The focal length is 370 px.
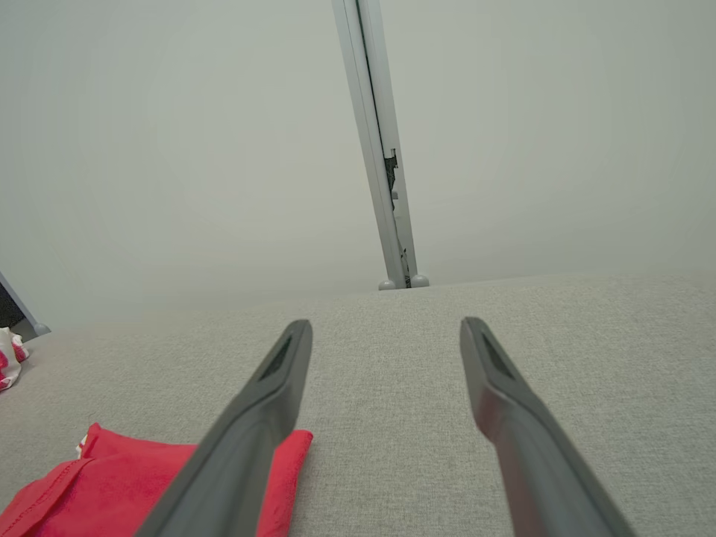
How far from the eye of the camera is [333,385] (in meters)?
0.32

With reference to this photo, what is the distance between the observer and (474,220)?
28.08 inches

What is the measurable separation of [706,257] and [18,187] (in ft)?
4.67

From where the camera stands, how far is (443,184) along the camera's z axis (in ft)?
2.28

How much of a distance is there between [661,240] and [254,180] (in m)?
0.79

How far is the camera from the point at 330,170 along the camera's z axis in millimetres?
714

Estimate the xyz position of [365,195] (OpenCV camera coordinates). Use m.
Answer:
(0.015, -0.140, 0.724)

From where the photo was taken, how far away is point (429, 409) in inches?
10.79

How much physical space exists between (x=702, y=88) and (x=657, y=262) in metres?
0.30

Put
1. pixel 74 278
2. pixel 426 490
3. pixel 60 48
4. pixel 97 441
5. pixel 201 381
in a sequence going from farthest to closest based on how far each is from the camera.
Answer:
pixel 74 278
pixel 60 48
pixel 201 381
pixel 97 441
pixel 426 490

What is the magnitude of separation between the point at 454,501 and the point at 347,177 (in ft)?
1.96

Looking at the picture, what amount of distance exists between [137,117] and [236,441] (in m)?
0.83

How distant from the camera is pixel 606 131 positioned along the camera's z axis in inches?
23.72

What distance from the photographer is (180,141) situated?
2.414 feet

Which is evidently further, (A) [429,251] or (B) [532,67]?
(A) [429,251]

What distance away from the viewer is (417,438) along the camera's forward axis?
0.25 m

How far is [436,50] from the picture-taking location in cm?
60.4

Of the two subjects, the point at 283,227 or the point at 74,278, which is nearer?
the point at 283,227

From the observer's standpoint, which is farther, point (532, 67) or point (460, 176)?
point (460, 176)

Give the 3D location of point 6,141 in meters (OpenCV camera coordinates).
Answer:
(-0.719, -0.260, 0.788)

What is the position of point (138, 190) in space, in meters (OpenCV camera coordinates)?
(-0.451, -0.159, 0.795)

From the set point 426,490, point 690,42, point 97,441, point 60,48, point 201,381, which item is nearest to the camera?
point 426,490

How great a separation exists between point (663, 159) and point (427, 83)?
422mm
